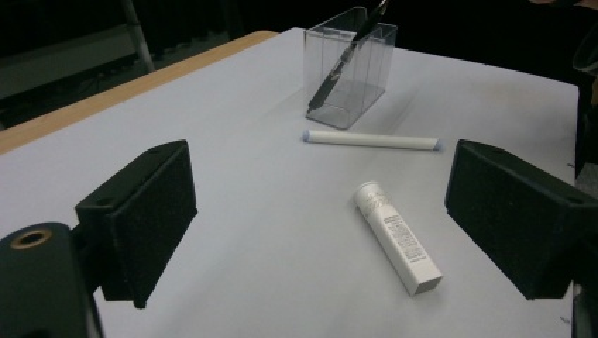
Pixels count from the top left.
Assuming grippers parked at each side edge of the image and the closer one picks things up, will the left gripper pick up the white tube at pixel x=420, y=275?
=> No.
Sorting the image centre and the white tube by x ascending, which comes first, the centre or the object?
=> The centre.
